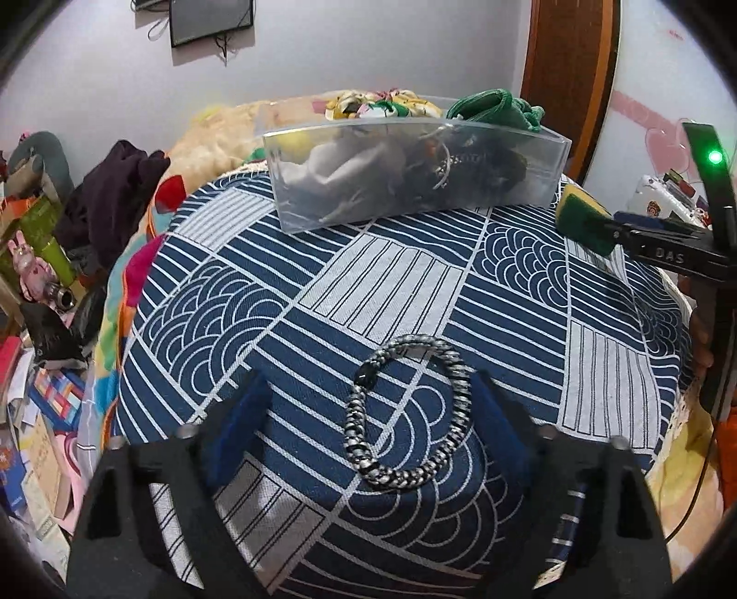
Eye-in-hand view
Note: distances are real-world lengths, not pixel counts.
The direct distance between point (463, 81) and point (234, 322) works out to 81.5 inches.
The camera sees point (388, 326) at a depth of 5.4 inches.
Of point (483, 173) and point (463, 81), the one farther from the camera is point (463, 81).
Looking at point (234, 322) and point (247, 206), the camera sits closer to point (234, 322).
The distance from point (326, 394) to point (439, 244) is 4.7 inches.
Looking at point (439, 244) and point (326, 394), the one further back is point (439, 244).
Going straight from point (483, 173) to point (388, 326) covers 5.5 inches.
